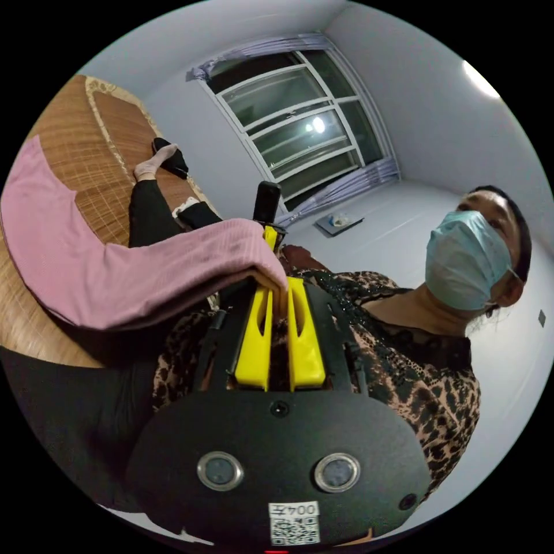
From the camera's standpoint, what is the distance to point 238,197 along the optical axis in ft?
6.640

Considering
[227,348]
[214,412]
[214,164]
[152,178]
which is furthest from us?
[214,164]

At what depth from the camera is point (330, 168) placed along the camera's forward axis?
2084mm

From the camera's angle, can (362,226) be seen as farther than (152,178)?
Yes

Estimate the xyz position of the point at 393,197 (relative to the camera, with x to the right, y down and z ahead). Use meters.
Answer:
(1.694, -1.262, 1.857)

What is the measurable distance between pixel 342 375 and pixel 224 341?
57 mm

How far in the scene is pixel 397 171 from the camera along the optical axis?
1.982 m

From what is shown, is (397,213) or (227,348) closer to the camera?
(227,348)

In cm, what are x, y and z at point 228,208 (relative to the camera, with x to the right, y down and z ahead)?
(-71.3, -103.7, 208.7)

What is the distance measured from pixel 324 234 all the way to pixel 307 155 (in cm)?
124.5

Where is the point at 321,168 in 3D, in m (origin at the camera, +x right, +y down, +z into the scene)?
(0.636, -1.729, 2.065)

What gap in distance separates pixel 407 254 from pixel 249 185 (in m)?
2.056

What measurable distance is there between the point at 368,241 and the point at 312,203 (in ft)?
3.398

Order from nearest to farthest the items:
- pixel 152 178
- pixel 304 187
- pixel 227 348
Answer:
pixel 227 348
pixel 152 178
pixel 304 187

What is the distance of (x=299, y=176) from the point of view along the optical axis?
2110 mm

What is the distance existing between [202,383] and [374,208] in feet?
8.267

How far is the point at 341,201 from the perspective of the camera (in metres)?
2.259

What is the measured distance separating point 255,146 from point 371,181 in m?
1.851

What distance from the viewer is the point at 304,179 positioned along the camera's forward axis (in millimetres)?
2149

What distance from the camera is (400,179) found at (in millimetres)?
2060

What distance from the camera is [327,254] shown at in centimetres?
170.1

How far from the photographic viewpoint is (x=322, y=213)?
7.542 feet

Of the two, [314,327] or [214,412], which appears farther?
[314,327]
